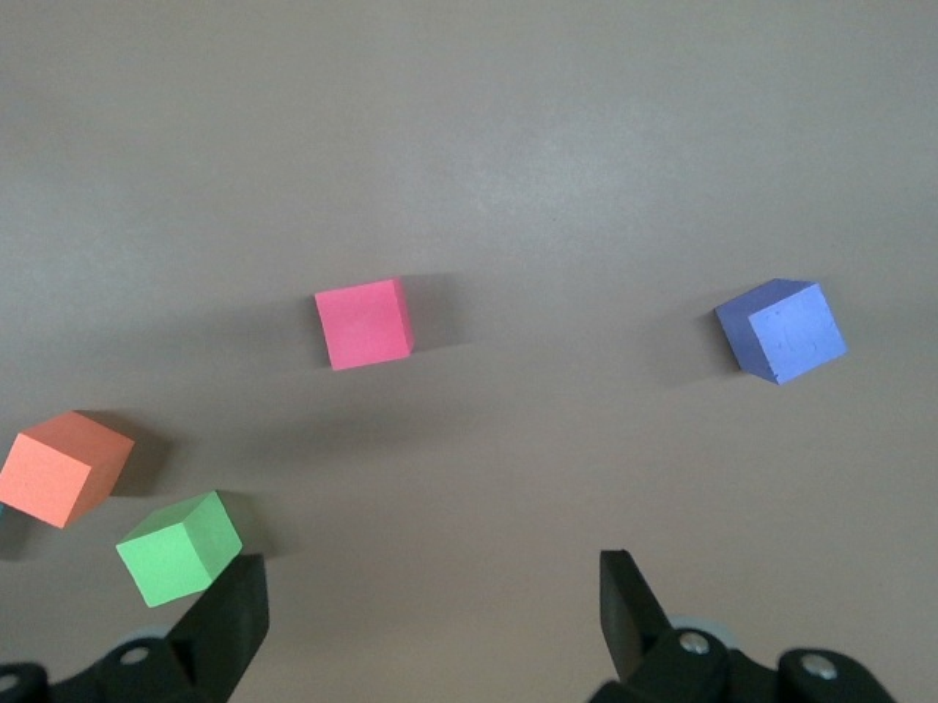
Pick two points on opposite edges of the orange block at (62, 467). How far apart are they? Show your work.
Actual span: about 8.4 cm
Endpoints: (40, 518), (85, 418)
Apparent span = sqrt((85 - 40)^2 + (518 - 418)^2) = 110 px
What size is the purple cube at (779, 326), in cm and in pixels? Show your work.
Actual span: about 8.0 cm
Endpoints: (760, 285), (802, 372)
Apparent span = sqrt((802 - 760)^2 + (372 - 285)^2) = 97 px
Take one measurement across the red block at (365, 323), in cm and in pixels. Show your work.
Actual span: about 5.8 cm
Endpoints: (358, 286), (373, 364)
Apparent span = sqrt((373 - 358)^2 + (364 - 286)^2) = 79 px
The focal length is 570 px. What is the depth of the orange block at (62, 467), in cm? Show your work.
Depth = focal length * actual span / apparent span = 570 * 8.4 / 110 = 43.5 cm
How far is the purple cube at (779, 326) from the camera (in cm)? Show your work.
Depth = focal length * actual span / apparent span = 570 * 8.0 / 97 = 47.0 cm
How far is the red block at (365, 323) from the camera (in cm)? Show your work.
Depth = focal length * actual span / apparent span = 570 * 5.8 / 79 = 41.8 cm
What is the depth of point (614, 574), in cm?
13.4
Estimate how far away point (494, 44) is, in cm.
44.2
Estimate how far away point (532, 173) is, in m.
0.461
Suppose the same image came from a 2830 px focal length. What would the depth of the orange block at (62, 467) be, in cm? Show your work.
Depth = focal length * actual span / apparent span = 2830 * 8.4 / 110 = 216.1 cm
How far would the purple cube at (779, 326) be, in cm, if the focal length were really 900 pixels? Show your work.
Depth = focal length * actual span / apparent span = 900 * 8.0 / 97 = 74.2 cm
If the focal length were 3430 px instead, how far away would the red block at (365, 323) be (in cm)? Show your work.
Depth = focal length * actual span / apparent span = 3430 * 5.8 / 79 = 251.8 cm
